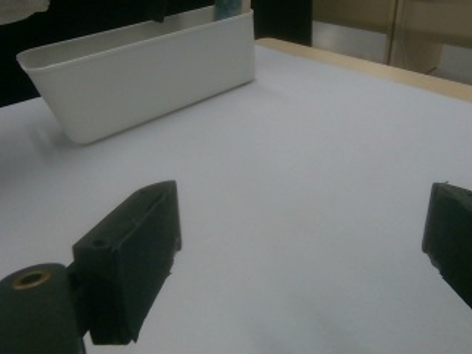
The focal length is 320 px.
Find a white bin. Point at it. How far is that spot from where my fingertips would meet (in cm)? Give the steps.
Where the fingertips would meet: at (297, 195), depth: about 11.2 cm
White bin: at (115, 77), depth: about 35.3 cm
Forward = object depth - fingertip depth = 35.3 - 11.2 = 24.1 cm
Right of the fingertips: about -18.2 cm
Down from the fingertips: about -11.6 cm
Distance = sqrt(forward^2 + right^2 + down^2) = sqrt(24.1^2 + (-18.2)^2 + (-11.6)^2) = 32.4 cm
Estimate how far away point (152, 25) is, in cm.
44.5
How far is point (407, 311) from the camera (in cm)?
19.0
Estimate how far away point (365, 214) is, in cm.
25.4
